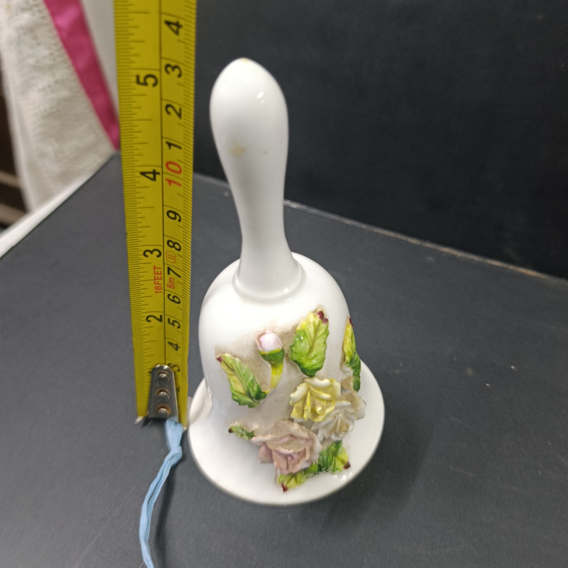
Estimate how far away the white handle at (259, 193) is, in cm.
14.5
